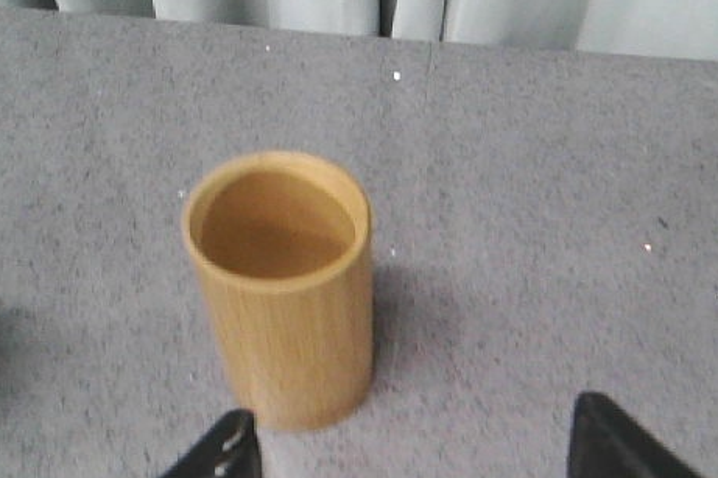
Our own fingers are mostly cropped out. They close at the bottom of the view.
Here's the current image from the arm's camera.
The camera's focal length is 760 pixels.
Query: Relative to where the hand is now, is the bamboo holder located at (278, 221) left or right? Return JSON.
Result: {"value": "left"}
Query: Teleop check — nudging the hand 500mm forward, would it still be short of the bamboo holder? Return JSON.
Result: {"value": false}
